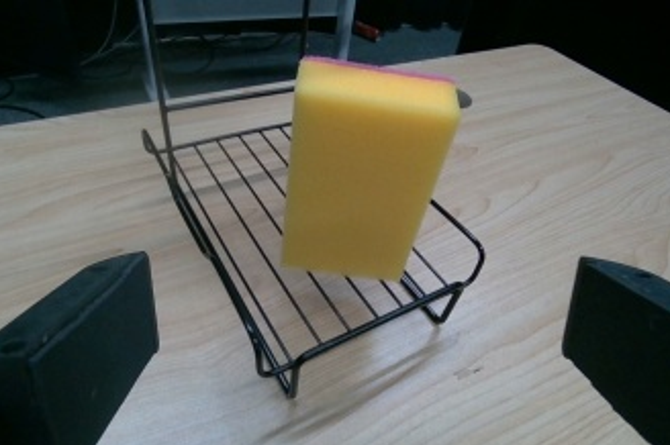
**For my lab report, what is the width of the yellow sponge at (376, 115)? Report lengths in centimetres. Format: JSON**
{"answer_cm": 6.6}

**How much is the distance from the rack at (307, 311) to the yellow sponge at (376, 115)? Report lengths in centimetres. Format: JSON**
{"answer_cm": 13.8}

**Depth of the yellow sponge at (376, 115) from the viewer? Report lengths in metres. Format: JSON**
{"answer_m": 0.184}

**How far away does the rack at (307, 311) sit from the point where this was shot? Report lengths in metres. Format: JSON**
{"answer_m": 0.279}

